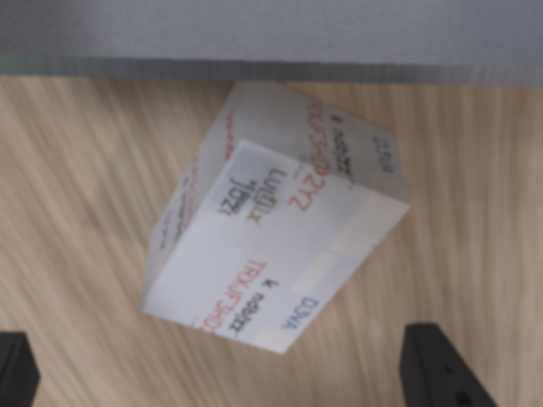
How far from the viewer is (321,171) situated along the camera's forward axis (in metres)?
0.14

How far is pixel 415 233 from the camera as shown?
19.8 centimetres

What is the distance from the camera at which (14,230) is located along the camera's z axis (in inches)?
7.68

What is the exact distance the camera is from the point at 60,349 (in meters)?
0.23

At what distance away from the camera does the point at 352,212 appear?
5.98 inches

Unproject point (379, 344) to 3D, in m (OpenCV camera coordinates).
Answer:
(0.037, 0.048, 0.234)

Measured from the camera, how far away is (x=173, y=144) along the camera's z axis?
17.5 cm

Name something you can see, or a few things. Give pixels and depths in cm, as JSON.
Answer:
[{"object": "box", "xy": [273, 216], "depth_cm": 15.2}]

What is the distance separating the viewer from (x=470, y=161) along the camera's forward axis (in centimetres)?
18.0

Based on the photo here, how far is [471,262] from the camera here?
0.679 feet
